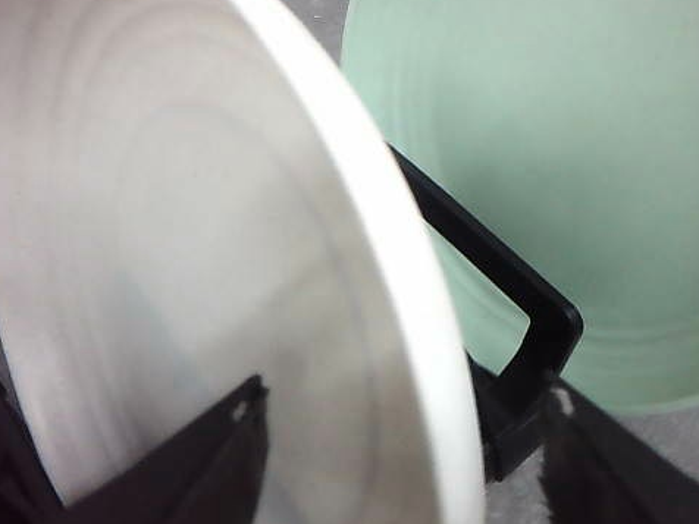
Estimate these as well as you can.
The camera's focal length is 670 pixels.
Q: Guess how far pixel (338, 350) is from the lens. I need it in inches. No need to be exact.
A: Roughly 6 inches.
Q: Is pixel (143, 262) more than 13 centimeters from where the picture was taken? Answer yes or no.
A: yes
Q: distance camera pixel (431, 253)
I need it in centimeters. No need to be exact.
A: About 10 centimeters from the camera.
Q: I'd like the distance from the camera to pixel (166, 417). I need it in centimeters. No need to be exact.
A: Roughly 21 centimeters from the viewpoint.
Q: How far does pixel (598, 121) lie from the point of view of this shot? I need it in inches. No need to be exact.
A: About 9 inches from the camera.
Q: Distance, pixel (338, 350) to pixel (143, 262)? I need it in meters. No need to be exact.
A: Roughly 0.09 meters.
